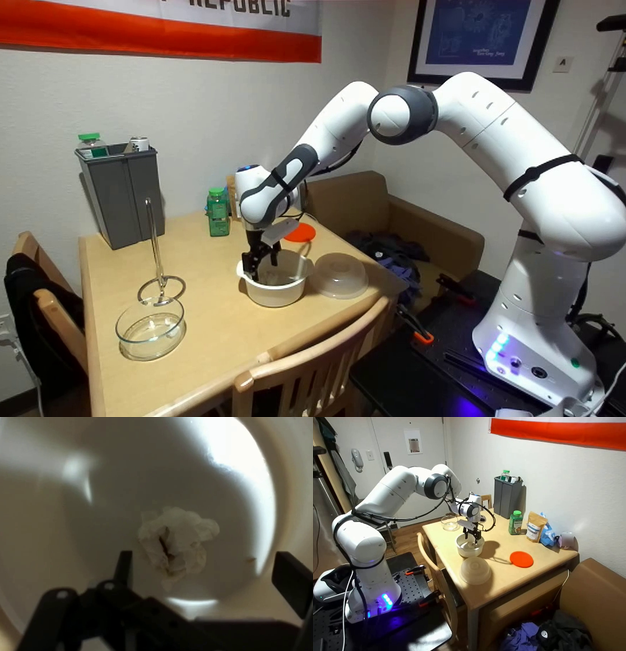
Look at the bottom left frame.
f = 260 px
(1) how far apart the spot at pixel x=311, y=560 and the crumpled whitish paper @ x=182, y=534
Give it in metres. Digits only.
Solution: 0.097
(2) Tell me the distance from the viewpoint to the crumpled whitish paper @ x=182, y=534. Give it in metres. Digits only.
Solution: 0.173
(3) Going by depth from the camera, is the spot at pixel x=172, y=638 the nearer one relative to the spot at pixel x=239, y=524?
Solution: yes
